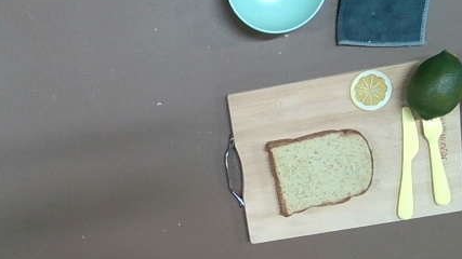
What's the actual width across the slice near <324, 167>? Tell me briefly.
Side to side, the width of the slice near <324, 167> is about 144 millimeters.
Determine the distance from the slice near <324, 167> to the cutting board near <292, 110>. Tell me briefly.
The straight-line distance between the slice near <324, 167> and the cutting board near <292, 110> is 95 millimeters.
